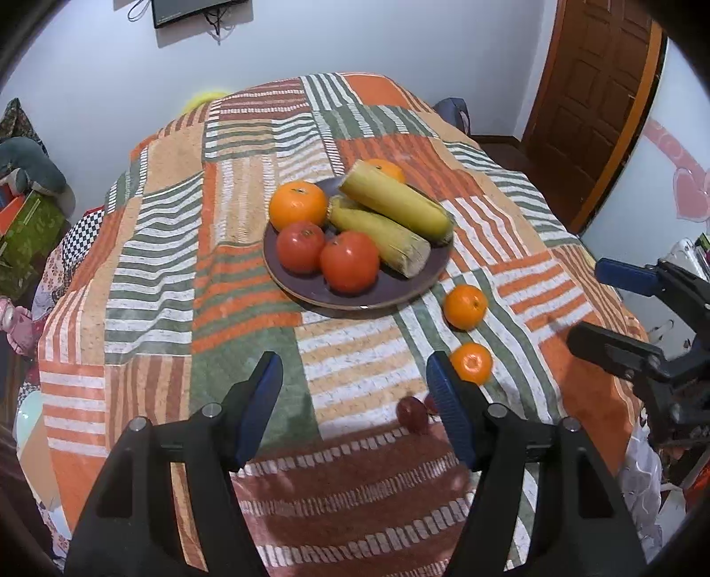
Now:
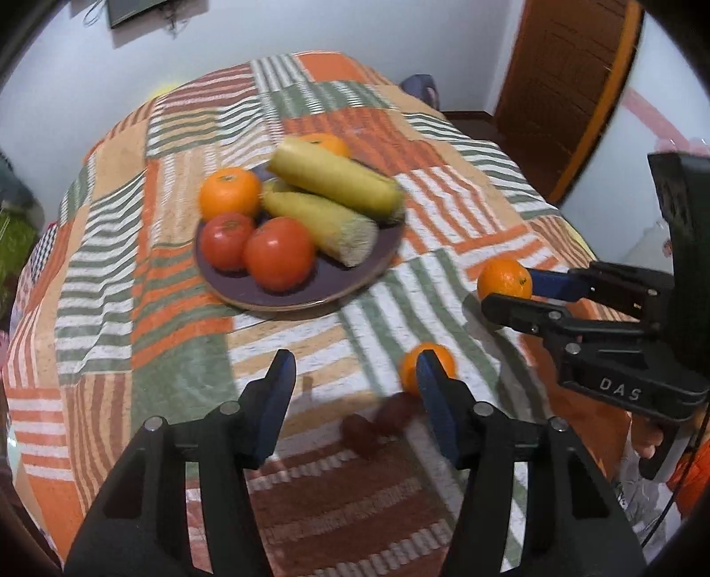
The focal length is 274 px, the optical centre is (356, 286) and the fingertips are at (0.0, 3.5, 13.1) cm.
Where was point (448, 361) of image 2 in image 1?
[485, 359]
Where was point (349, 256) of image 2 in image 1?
[408, 268]
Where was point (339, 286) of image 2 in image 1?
[398, 293]
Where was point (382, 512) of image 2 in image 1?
[428, 482]
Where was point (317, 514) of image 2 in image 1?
[372, 483]
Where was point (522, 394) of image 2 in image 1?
[540, 392]
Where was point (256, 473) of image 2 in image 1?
[319, 447]
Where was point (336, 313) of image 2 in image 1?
[392, 316]
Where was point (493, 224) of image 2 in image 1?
[522, 250]
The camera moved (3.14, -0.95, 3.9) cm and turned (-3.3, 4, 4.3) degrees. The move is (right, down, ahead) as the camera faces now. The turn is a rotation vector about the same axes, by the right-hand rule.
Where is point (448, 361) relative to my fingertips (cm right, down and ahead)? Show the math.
In image 1: (485, 359)
Lens distortion: too large to triangulate
Estimated depth ~ 14.7 cm
Right of the camera ~ 5.3 cm
Down from the camera ~ 4.3 cm
Offset = (right, down, depth) - fingertips = (5.3, 4.3, 14.7) - (0.0, 3.5, 13.1) = (5.3, 0.8, 1.6) cm
Would the fingertips close on that exact spot? no
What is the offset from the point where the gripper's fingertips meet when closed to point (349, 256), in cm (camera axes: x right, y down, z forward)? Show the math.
In image 1: (408, 268)
Lens distortion: small
Without the rotation = (408, 268) rotated by (3.3, -4, -4.3) degrees = (387, 249)
Disparity in x = 387 - 349 = 38 px
Pixels from centre = 387 - 356 = 31 px
Depth = (focal length * move right - pixels from centre * move ahead) / disparity = (274 * 3.14 - 31 * 3.9) / 38 = (860.36 - 120.9) / 38 = 739.46 / 38 = 19.5 cm
Right of the camera = (x - centre x) * depth / focal length = (349 - 356) * 19.5 / 274 = -0.5 cm
Down from the camera = (y - centre y) * depth / focal length = (256 - 286) * 19.5 / 274 = -2.1 cm
Offset = (right, down, depth) - fingertips = (-0.5, -2.1, 19.5) - (0.0, 3.5, 13.1) = (-0.5, -5.6, 6.4) cm
Would the fingertips close on that exact spot? no
